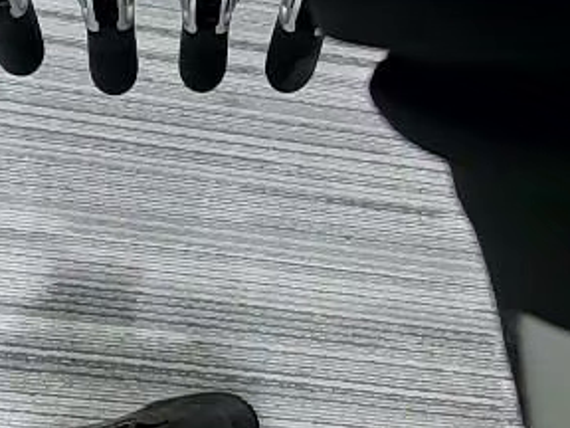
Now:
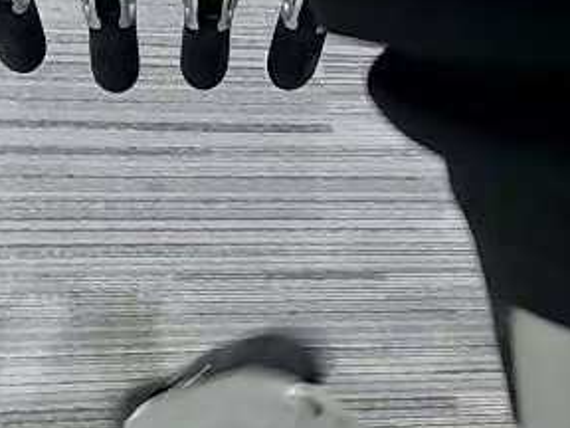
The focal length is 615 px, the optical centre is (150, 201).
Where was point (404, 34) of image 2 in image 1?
on the gripper
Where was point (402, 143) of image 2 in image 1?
hidden
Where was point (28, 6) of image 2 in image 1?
on the gripper
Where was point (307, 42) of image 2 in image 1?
on the gripper
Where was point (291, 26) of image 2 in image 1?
on the gripper
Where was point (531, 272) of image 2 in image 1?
on the gripper
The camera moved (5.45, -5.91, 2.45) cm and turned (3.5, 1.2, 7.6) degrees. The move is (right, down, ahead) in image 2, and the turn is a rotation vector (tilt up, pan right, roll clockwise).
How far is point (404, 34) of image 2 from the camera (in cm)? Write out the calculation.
In image 1: it moves with the camera, so can't triangulate
Depth by eye ~ 6.4 cm
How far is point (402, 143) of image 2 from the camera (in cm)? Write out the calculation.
In image 1: hidden, so can't triangulate
Depth by eye ~ 67.8 cm
